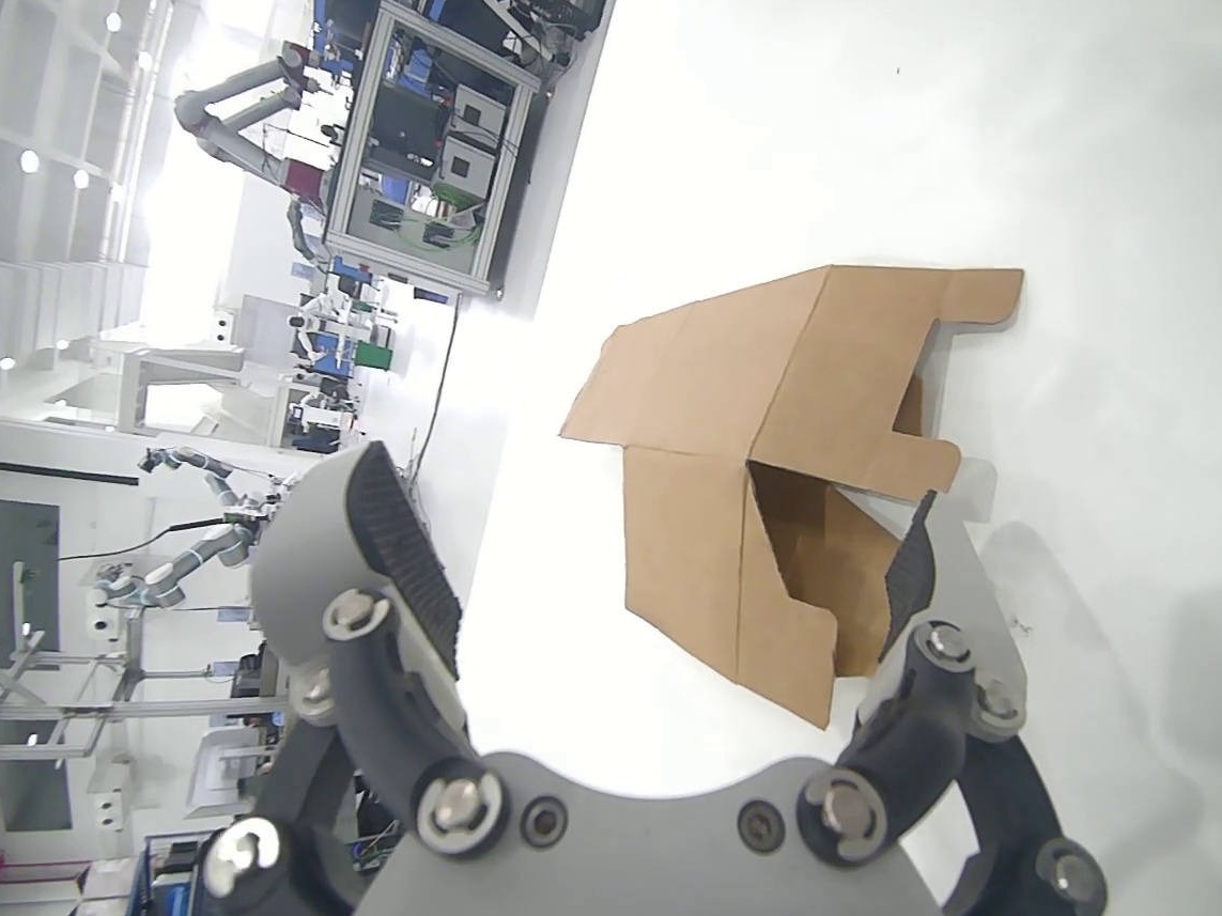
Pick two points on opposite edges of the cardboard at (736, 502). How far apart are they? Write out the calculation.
True span ≈ 15.5 cm
Opposite edges: (678, 643), (836, 265)
Span in the image = sqrt((836 - 678)^2 + (643 - 265)^2) = 410 px
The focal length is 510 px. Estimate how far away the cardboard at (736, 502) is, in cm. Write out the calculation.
Distance = focal length * true span / span in the image = 510 * 15.5 / 410 = 19.3 cm
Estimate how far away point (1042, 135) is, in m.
0.146
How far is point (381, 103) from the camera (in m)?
2.983
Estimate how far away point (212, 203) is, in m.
6.157
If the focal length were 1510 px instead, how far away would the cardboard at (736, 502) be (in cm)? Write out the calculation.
Distance = focal length * true span / span in the image = 1510 * 15.5 / 410 = 57.1 cm
